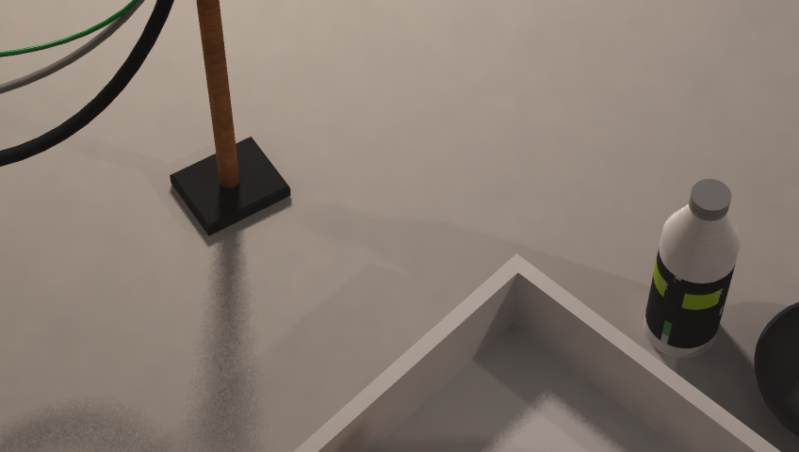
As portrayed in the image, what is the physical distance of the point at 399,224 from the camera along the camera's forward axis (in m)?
1.544

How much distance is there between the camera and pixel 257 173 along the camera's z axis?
1558 mm

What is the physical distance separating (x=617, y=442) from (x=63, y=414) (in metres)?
0.442

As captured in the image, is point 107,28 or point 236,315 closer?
point 107,28

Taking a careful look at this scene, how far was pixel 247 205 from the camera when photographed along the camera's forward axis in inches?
60.53

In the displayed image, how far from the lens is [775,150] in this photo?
5.229 feet

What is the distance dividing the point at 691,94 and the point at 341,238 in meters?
0.356

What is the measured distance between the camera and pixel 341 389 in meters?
1.446

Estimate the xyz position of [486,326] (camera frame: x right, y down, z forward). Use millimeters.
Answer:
(70, 81, 1440)

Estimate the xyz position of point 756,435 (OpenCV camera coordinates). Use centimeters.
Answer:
(26.6, 15.7, 133.5)

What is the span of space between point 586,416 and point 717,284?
0.151m

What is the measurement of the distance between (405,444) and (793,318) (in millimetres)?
333

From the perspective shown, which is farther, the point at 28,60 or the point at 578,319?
the point at 28,60

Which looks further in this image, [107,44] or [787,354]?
[107,44]

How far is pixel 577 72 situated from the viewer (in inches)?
64.86

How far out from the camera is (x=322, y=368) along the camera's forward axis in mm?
1457

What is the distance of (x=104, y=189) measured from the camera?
1566mm
